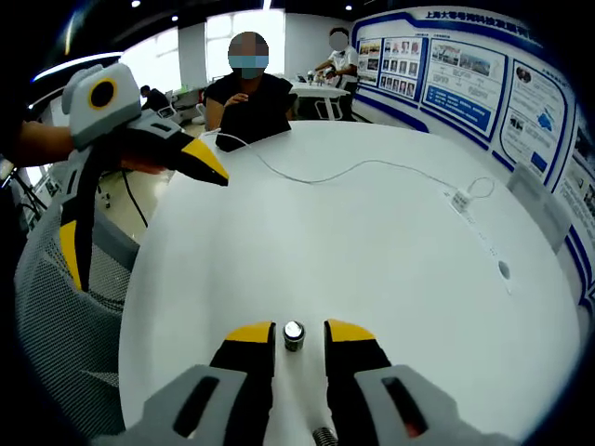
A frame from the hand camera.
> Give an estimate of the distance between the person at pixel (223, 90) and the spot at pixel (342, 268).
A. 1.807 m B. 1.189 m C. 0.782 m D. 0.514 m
C.
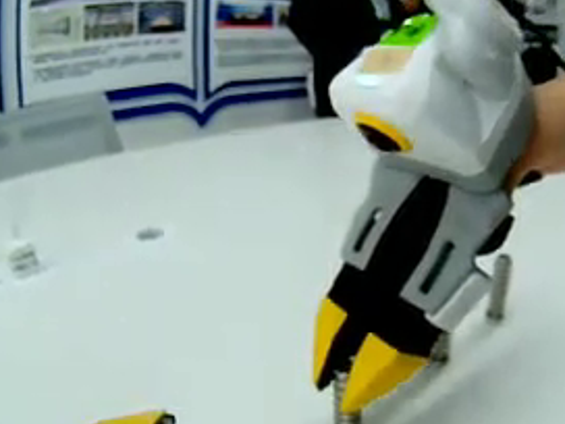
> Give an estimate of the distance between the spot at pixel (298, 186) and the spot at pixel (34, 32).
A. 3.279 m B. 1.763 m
B.
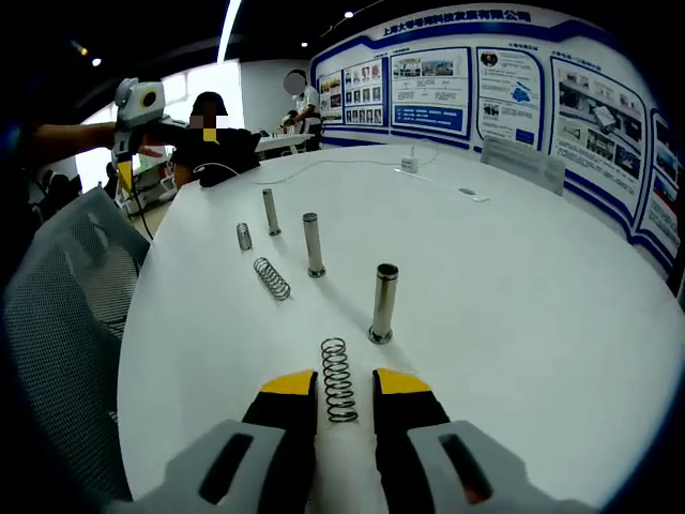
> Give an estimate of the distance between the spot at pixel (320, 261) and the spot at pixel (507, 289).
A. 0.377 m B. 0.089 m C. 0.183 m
C.
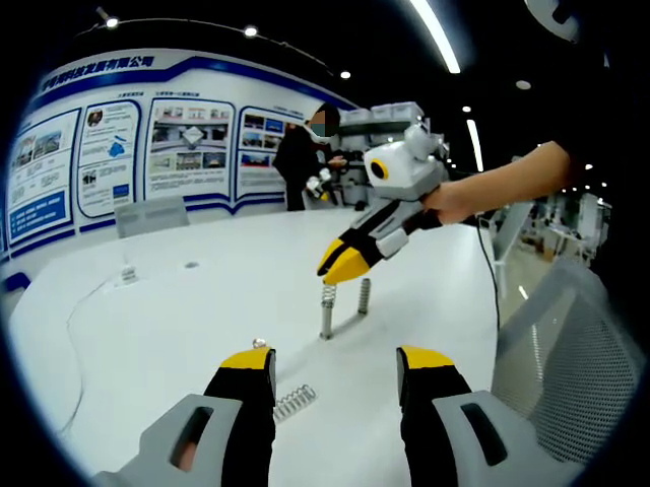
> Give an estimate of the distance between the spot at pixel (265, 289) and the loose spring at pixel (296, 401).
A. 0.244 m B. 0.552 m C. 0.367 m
A.
